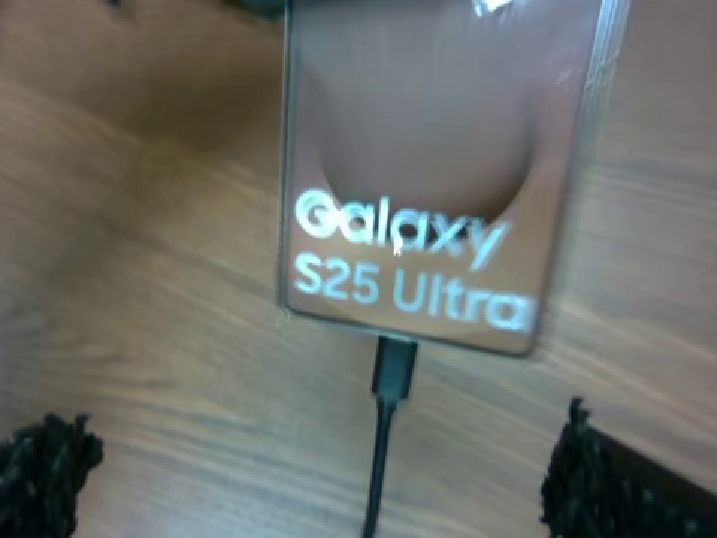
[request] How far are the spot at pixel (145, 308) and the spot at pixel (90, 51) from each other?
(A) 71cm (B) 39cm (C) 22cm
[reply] C
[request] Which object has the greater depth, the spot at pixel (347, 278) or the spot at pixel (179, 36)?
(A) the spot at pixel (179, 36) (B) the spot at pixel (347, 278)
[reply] A
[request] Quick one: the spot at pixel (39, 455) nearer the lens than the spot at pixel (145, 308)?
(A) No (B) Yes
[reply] B
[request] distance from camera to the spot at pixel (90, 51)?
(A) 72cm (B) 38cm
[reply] B
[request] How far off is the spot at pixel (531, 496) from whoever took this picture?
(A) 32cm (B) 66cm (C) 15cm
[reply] A
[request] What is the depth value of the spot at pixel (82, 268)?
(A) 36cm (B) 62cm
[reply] A
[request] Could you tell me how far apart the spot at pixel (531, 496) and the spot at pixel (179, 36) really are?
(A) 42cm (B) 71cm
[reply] A
